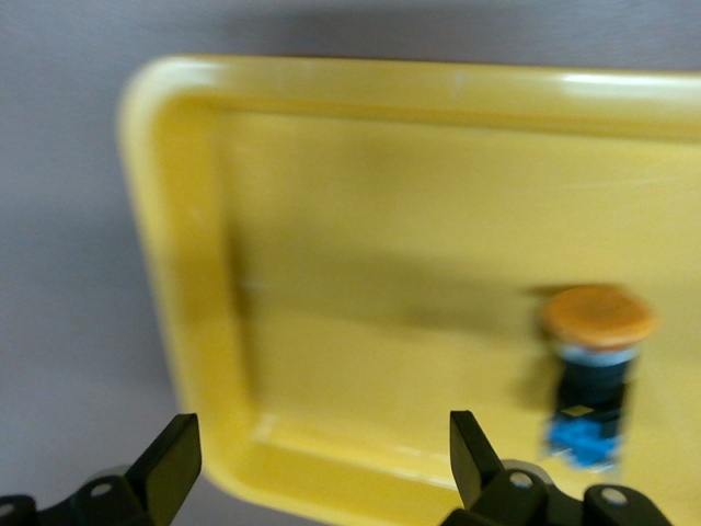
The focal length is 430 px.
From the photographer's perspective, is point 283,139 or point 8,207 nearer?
point 283,139

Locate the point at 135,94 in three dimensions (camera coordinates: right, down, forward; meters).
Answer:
(-0.085, -0.066, 0.164)

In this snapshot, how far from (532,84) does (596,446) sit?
150 millimetres

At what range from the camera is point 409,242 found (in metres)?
0.20

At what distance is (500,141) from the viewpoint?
167 millimetres

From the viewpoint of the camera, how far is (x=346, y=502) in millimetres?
265

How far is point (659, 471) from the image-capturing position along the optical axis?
223 millimetres

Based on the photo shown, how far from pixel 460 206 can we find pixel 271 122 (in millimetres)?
90

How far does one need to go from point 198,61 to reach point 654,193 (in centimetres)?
18.0

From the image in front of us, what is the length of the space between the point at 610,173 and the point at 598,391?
8.8 centimetres

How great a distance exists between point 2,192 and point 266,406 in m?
0.20

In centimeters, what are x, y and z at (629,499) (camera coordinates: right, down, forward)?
(6.1, 5.2, 9.3)

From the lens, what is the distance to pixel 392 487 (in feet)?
0.88

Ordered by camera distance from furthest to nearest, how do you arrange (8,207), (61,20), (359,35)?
(8,207), (61,20), (359,35)

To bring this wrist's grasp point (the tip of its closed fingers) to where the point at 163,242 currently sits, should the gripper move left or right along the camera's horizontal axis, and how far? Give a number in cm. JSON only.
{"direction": "left", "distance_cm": 7.8}

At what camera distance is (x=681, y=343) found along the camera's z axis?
0.19 metres

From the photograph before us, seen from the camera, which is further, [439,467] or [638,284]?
[439,467]

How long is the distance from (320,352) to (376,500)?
106mm

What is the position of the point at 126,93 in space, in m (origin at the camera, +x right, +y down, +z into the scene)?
(-0.106, -0.080, 0.196)

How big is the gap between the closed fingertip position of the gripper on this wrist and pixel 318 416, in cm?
11.1

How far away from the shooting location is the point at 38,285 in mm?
274

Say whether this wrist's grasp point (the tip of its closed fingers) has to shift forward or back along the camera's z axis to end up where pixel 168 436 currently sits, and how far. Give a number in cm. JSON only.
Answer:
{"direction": "back", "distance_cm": 3.4}

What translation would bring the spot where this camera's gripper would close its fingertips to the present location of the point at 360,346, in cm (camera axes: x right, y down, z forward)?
(1.5, -1.5, 6.8)

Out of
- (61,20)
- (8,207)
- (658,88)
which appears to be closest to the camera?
(658,88)

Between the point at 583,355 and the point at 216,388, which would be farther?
the point at 216,388

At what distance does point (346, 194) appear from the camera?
19.3cm

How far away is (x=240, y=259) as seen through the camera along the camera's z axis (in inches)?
8.83
